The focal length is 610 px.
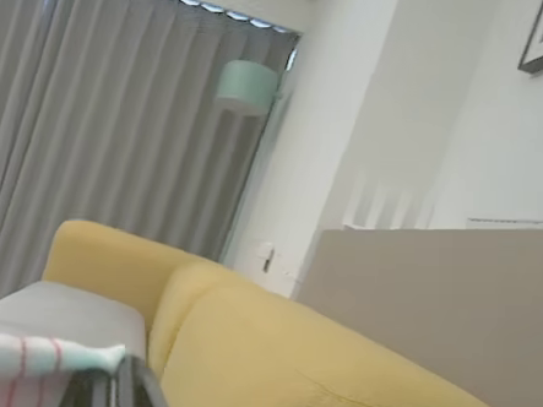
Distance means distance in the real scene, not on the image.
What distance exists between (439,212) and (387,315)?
2.266ft

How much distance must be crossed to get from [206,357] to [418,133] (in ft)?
3.964

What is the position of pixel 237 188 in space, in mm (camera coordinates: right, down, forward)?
(-215, -93, 3892)

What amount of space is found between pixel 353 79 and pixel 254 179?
1.498 meters

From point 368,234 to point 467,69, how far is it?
28.65 inches

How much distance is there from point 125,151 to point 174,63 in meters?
0.594

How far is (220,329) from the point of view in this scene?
3.359ft

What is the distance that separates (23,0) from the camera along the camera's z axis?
369.8 cm

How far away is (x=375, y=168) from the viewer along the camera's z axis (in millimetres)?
1950

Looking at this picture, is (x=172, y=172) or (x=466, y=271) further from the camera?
(x=172, y=172)

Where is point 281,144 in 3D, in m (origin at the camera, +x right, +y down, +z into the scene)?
(0.033, -0.281, 3.194)

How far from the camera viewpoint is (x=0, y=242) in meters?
3.583

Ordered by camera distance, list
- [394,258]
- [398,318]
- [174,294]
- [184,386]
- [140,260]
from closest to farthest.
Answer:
1. [184,386]
2. [398,318]
3. [394,258]
4. [174,294]
5. [140,260]

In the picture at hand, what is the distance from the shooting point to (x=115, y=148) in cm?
376.3

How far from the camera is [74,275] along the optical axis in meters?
2.880

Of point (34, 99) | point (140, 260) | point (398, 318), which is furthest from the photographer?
point (34, 99)

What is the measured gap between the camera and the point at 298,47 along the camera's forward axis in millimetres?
4004

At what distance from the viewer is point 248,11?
12.799 feet

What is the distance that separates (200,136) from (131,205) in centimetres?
58.5

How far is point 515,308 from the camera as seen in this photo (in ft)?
2.810

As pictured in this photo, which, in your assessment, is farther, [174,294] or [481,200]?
[174,294]

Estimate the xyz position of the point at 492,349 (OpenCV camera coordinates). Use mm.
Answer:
(283, 195, 865)

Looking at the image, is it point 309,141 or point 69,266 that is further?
point 69,266
